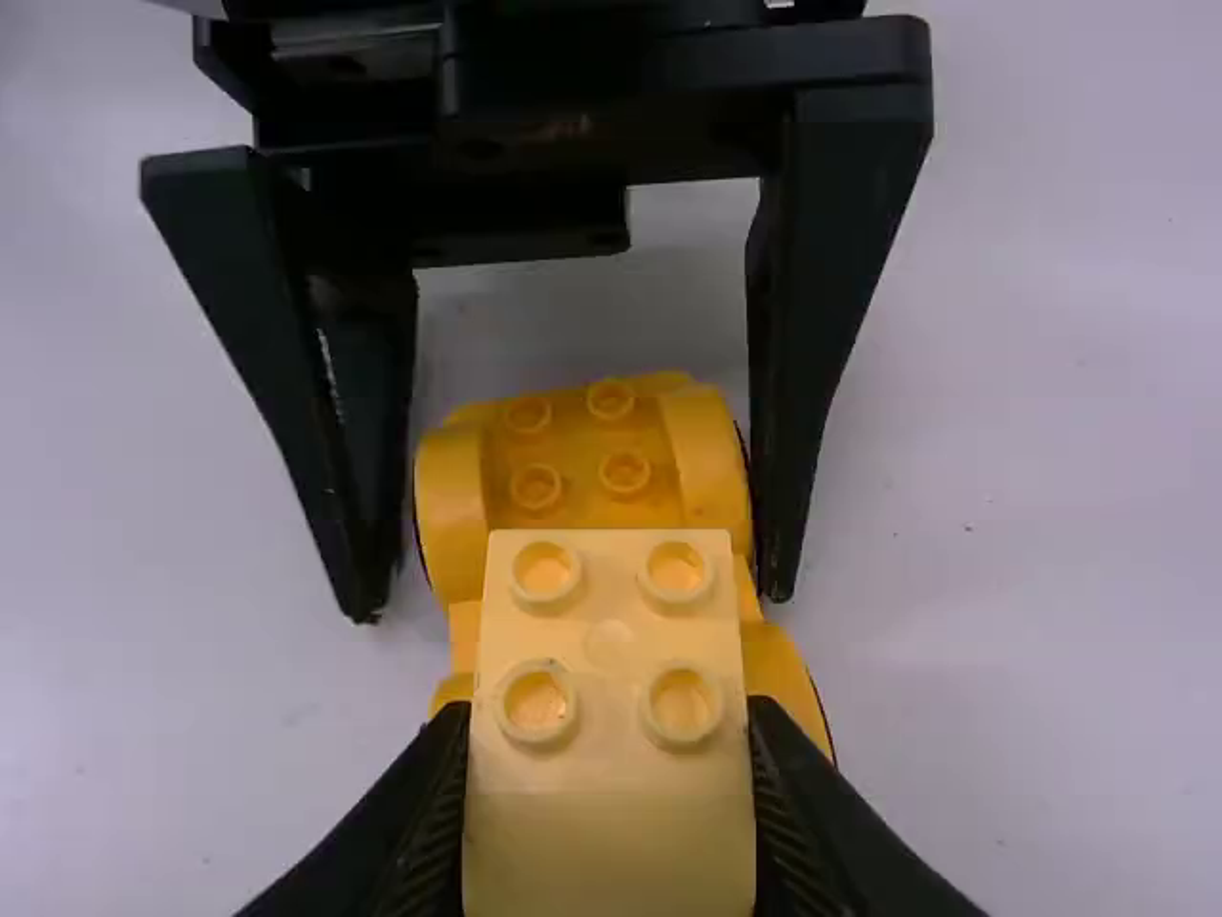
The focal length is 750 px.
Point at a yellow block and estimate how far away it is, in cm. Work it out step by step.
Pixel: (608, 778)
Endpoints: (472, 723), (745, 723)
Size in the image = 745 - 472 = 273 px
Real size ~ 3.1 cm
Depth = focal length * real size / size in the image = 750 * 3.1 / 273 = 8.5 cm
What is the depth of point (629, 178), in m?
0.134
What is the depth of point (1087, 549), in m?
0.145
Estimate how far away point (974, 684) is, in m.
0.133
